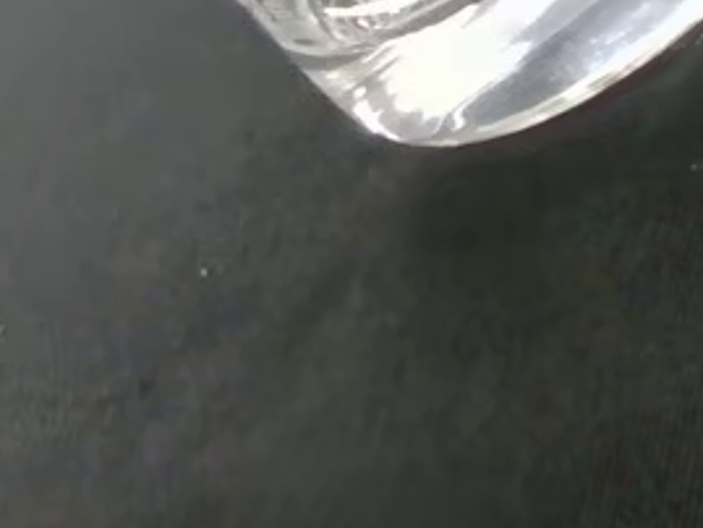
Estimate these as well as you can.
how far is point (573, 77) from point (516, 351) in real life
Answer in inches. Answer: 1.3 in
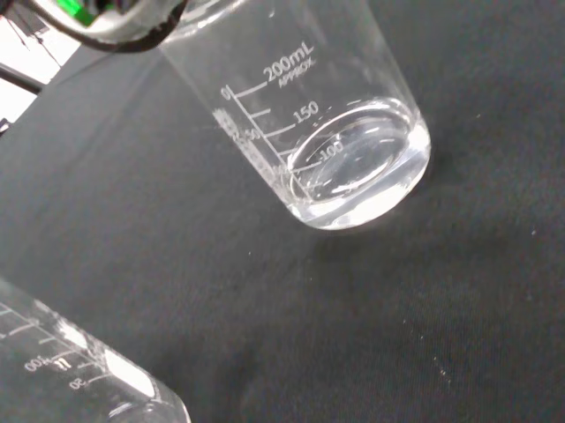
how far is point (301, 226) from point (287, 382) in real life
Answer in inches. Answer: 2.7 in
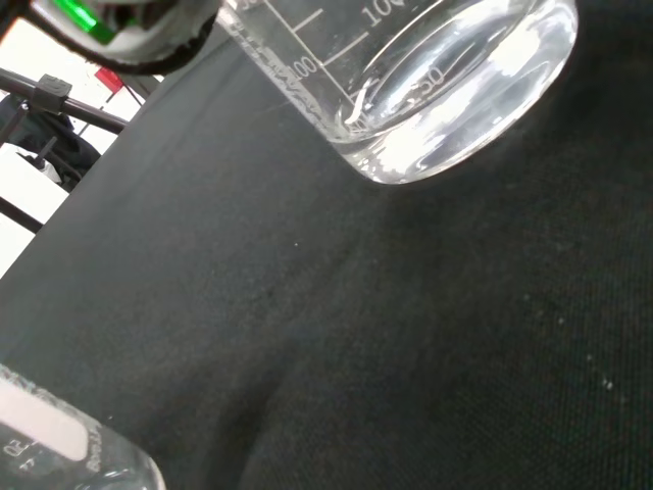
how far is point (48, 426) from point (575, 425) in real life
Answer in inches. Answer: 3.3 in
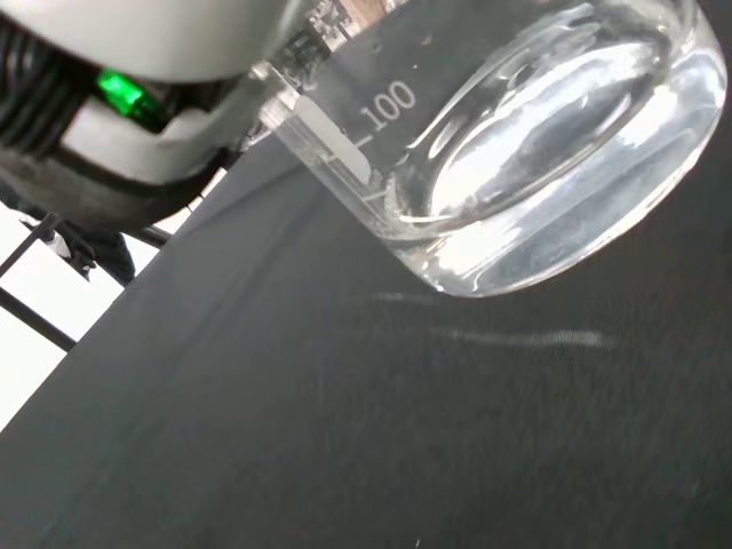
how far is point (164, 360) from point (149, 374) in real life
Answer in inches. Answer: 0.4 in
